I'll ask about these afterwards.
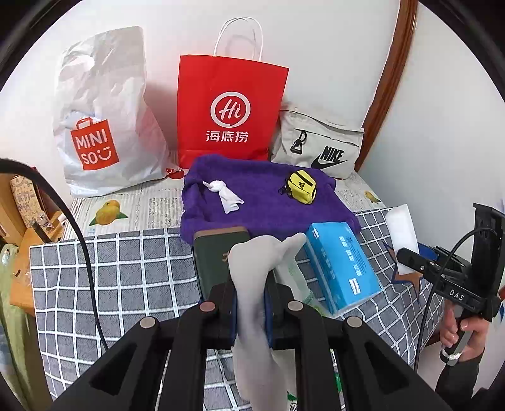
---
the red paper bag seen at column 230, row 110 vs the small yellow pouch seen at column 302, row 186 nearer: red paper bag
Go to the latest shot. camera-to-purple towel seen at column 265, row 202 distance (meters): 0.41
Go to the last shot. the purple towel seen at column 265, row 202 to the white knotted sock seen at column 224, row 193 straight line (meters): 0.09
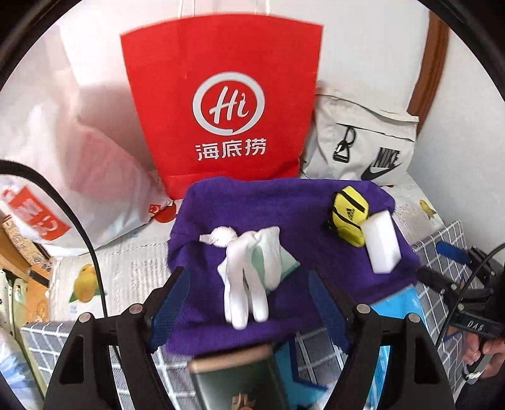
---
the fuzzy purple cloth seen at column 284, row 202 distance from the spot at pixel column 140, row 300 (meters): 0.26
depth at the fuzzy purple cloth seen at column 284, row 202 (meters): 0.30
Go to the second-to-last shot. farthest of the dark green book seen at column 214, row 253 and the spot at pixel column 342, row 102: spot at pixel column 342, row 102
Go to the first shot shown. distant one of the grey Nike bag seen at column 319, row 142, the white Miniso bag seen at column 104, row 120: grey Nike bag
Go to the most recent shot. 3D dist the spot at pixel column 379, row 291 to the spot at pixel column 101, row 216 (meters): 0.37
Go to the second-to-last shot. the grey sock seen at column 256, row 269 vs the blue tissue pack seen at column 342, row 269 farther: blue tissue pack
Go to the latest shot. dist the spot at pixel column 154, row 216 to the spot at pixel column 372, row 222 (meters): 0.33
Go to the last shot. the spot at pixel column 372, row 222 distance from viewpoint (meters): 0.23
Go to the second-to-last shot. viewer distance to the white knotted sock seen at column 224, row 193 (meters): 0.38
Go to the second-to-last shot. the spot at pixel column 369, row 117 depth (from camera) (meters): 0.62
